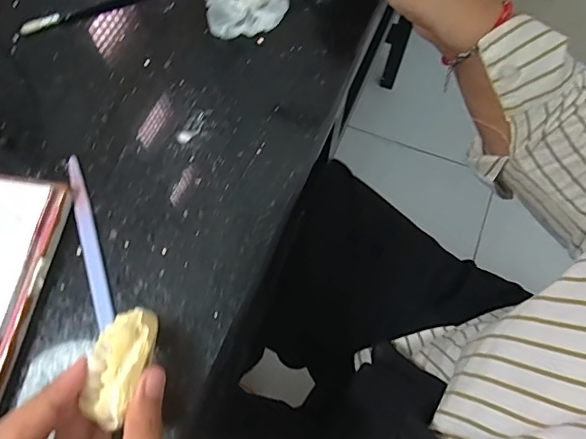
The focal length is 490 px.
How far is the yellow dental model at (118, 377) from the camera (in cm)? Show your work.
Endpoints: (144, 308), (94, 422)
Real size ≈ 5.7 cm
Size in the image = √((144 − 94)² + (422 − 308)²) = 124 px
Depth = focal length × real size ÷ size in the image = 490 × 5.7 ÷ 124 = 22.5 cm
